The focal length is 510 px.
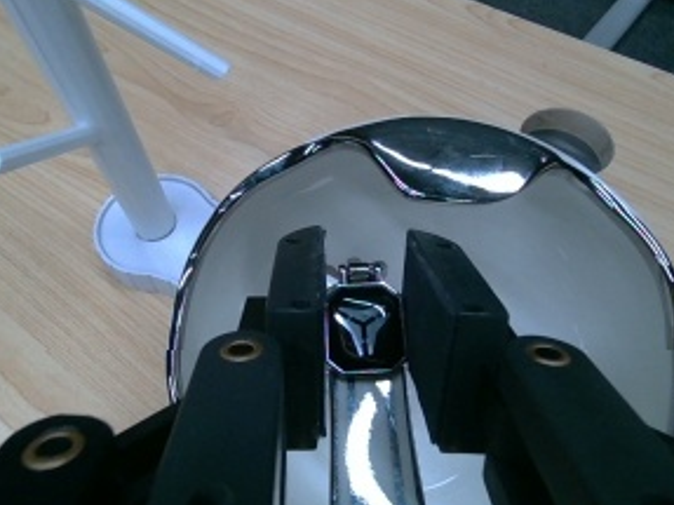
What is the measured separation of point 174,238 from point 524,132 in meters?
0.20

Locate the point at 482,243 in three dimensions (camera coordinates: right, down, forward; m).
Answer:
(0.049, -0.003, 0.173)

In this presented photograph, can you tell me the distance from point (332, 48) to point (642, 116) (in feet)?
0.61

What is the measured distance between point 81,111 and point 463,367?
154 millimetres

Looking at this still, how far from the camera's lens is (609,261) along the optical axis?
142 mm

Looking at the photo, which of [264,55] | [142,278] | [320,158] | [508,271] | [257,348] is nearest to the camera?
[257,348]

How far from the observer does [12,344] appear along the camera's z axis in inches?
8.90

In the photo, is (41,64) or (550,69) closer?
(41,64)

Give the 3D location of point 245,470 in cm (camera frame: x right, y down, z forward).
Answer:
(-0.9, 2.2, 5.2)

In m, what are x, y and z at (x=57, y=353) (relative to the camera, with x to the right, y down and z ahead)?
(-0.125, 0.045, 0.223)

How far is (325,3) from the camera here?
348 mm

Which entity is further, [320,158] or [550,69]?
[550,69]

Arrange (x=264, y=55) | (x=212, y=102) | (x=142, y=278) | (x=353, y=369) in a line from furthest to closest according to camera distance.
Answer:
(x=264, y=55) → (x=212, y=102) → (x=142, y=278) → (x=353, y=369)

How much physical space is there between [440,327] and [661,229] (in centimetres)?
22.5

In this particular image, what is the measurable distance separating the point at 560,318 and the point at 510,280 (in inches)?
0.78

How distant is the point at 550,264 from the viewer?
0.16 m

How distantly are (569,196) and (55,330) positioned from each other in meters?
0.22

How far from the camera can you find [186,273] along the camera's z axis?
0.456 feet

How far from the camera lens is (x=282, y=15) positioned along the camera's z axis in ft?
1.12

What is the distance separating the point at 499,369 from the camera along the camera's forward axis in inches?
2.94

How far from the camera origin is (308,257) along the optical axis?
0.10 metres

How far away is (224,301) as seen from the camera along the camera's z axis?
15.0 centimetres
